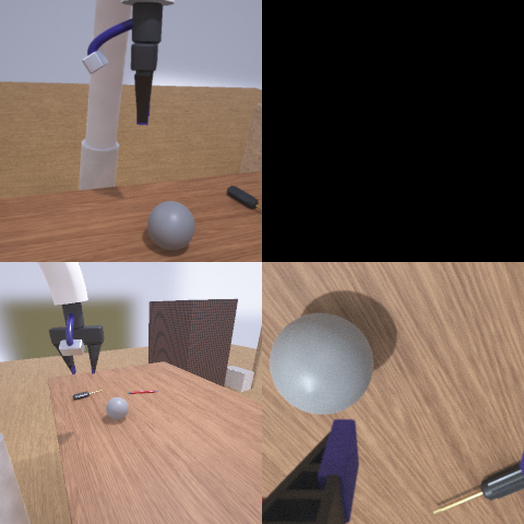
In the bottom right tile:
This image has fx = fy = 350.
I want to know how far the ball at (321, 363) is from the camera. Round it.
roughly 0.21 m
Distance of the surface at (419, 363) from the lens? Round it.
roughly 0.28 m
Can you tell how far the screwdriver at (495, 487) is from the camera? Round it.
roughly 0.33 m
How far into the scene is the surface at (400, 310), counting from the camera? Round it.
roughly 0.25 m
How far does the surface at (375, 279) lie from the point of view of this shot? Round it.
roughly 0.24 m
